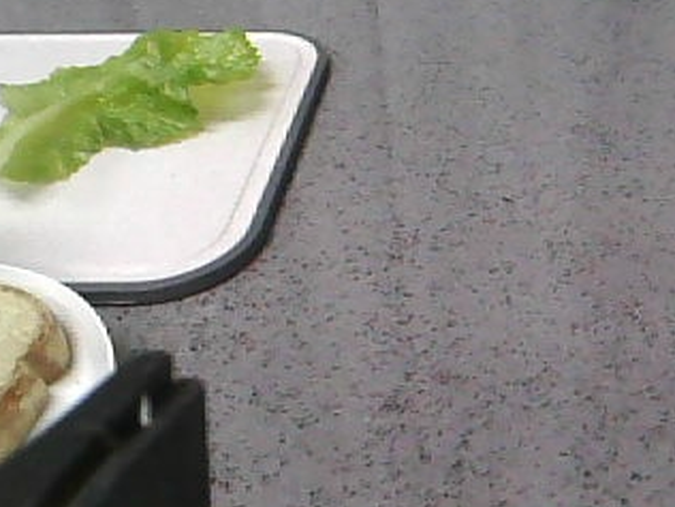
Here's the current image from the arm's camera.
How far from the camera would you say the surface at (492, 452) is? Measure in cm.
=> 35.4 centimeters.
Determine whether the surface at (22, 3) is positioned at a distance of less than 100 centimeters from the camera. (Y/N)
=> Y.
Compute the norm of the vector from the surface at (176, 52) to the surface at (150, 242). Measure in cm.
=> 14.6 centimeters.
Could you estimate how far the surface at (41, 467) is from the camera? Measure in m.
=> 0.094 meters.
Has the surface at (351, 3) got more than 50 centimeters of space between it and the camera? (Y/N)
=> Y.
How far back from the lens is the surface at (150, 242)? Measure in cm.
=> 46.3 centimeters.
